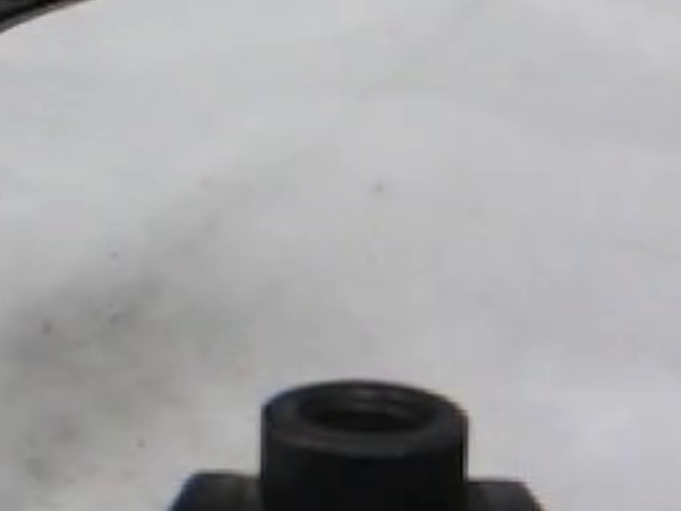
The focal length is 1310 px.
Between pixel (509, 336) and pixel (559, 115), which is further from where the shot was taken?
Pixel (559, 115) sits farther back.
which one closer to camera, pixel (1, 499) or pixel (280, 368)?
Looks like pixel (1, 499).
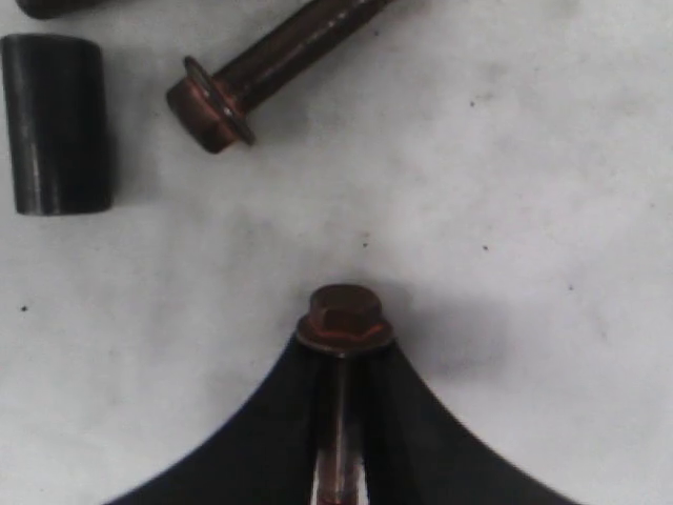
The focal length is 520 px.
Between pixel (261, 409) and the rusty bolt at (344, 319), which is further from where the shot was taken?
The rusty bolt at (344, 319) sits farther back.
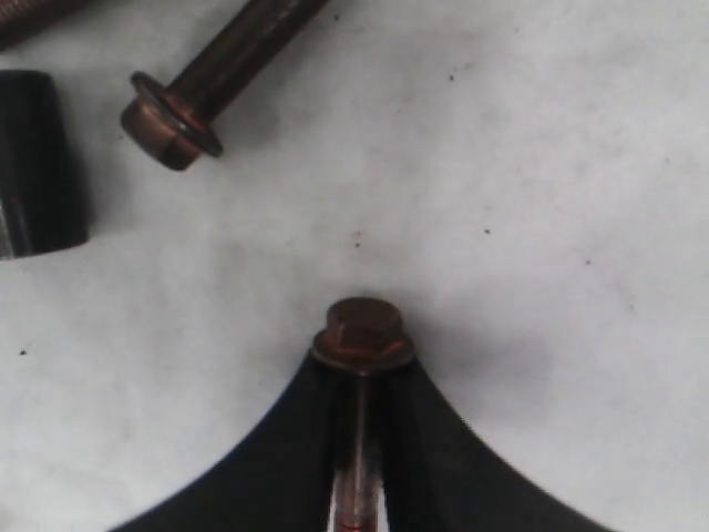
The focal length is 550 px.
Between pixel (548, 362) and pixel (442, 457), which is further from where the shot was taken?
Pixel (548, 362) sits farther back.
